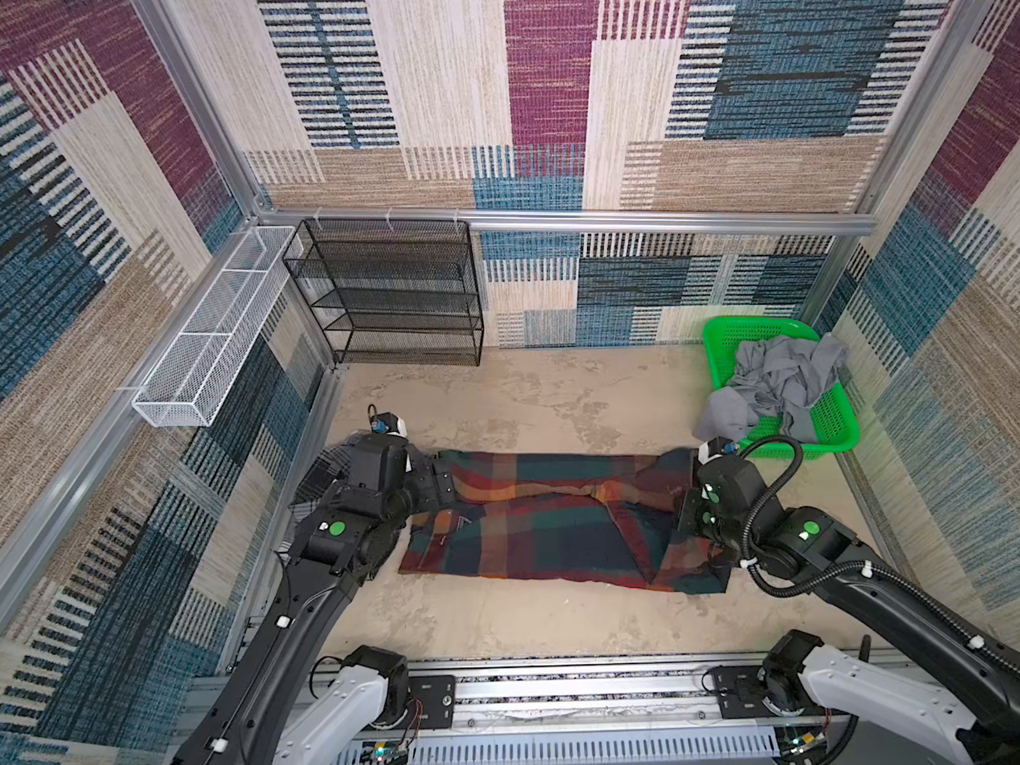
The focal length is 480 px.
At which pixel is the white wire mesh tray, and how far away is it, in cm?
(191, 383), 71.7 cm
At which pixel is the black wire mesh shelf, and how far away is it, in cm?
(384, 291), 113.0 cm
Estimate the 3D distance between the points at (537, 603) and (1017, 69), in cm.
106.6
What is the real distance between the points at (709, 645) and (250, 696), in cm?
67.6
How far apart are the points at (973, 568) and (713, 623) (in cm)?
40.9
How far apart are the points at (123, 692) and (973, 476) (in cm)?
126.6
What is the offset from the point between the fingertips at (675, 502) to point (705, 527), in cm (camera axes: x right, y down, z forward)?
0.7, 0.7, -12.6
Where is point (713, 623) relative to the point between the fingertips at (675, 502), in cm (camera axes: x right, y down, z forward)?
7.5, 21.4, 3.6
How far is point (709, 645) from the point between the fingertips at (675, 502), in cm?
24.9
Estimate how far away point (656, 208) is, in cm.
99.0
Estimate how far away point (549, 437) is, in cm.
107.1
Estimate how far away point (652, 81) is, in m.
0.797
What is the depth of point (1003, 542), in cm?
70.8
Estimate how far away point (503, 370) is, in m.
1.203
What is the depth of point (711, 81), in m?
0.798
